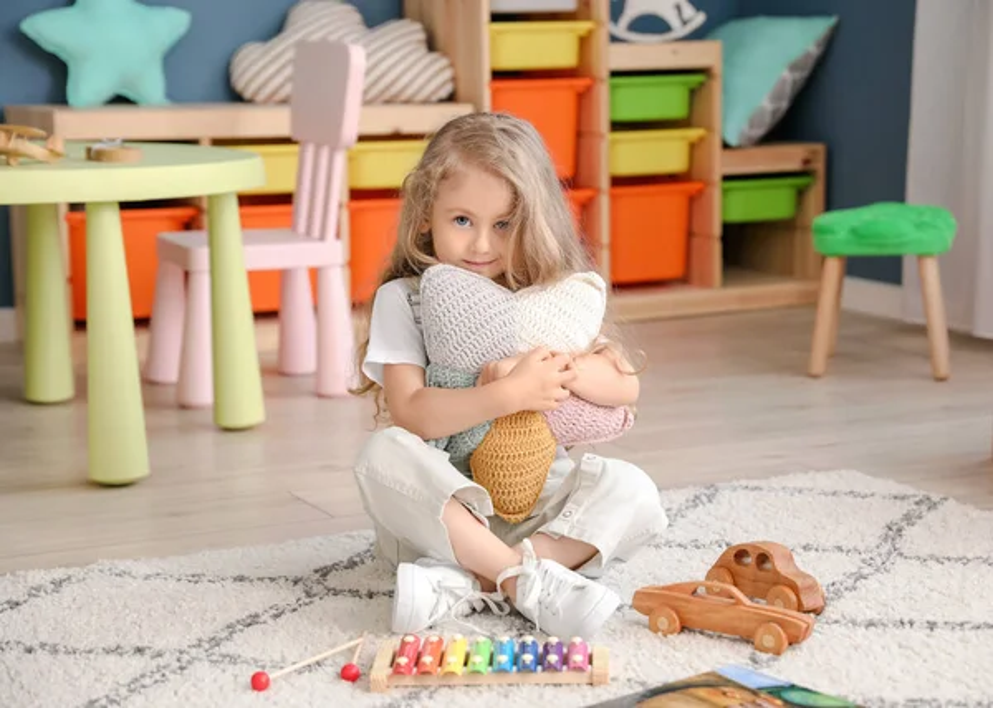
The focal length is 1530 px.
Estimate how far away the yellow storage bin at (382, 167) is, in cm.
355.1
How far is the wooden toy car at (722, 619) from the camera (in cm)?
164.1
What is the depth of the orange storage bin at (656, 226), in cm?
396.9
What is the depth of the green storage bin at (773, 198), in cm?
406.2
